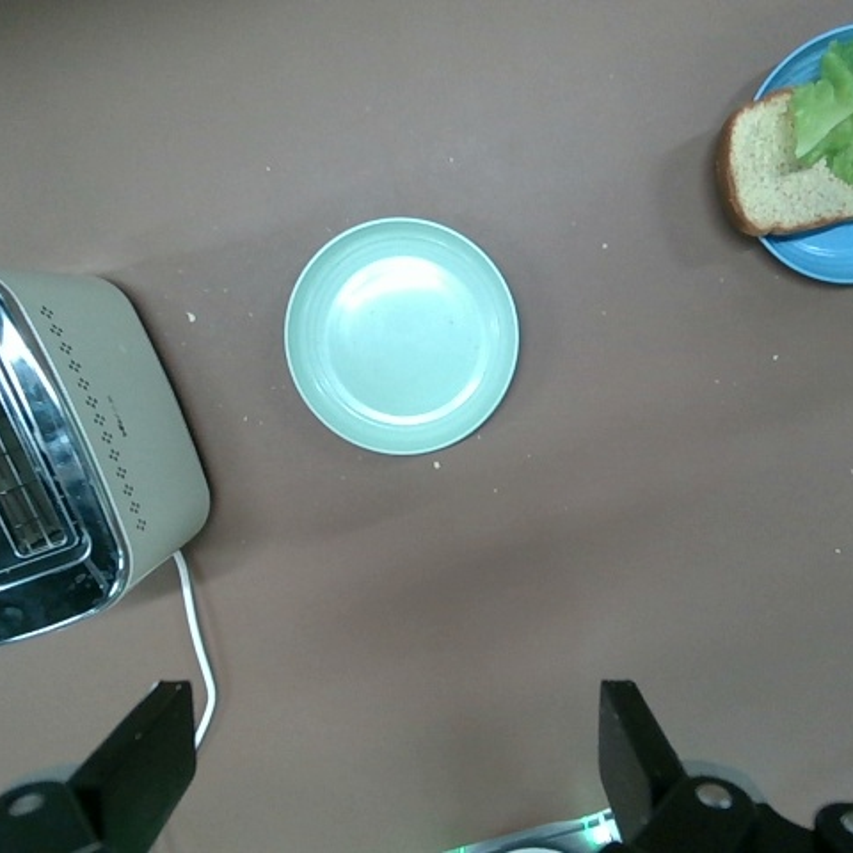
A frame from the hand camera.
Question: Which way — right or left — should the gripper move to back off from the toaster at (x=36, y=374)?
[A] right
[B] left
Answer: [A]

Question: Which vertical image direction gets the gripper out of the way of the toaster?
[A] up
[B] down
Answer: [B]

